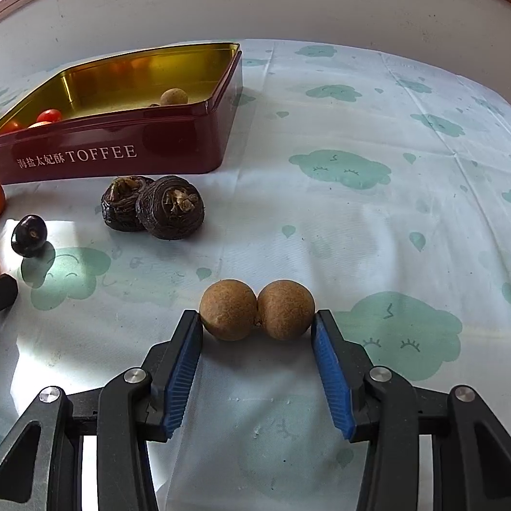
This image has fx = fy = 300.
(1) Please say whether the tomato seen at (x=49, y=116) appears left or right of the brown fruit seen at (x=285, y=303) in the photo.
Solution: Left.
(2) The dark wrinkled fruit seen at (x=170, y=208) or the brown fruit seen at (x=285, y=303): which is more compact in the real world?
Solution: The brown fruit.
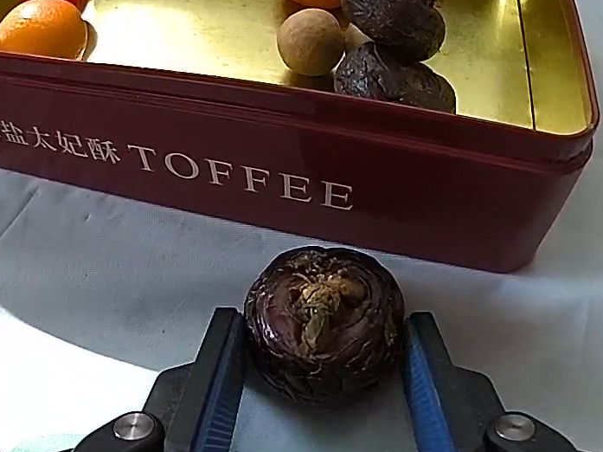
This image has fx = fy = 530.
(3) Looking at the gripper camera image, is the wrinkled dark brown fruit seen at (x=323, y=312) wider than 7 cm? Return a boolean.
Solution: False
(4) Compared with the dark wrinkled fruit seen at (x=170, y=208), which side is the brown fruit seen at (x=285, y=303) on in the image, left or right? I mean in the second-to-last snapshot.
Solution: Right.
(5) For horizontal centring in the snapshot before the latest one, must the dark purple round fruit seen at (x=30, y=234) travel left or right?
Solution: Right.
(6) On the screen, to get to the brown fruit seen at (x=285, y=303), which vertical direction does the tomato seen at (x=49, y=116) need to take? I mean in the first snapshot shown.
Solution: Down.
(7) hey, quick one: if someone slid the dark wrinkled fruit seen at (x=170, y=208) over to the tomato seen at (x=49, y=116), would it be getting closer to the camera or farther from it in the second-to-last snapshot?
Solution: Farther.
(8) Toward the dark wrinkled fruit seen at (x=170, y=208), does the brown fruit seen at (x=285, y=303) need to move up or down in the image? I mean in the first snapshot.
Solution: Up.
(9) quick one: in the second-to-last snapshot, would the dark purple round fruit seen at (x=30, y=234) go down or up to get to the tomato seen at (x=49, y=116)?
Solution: Up.
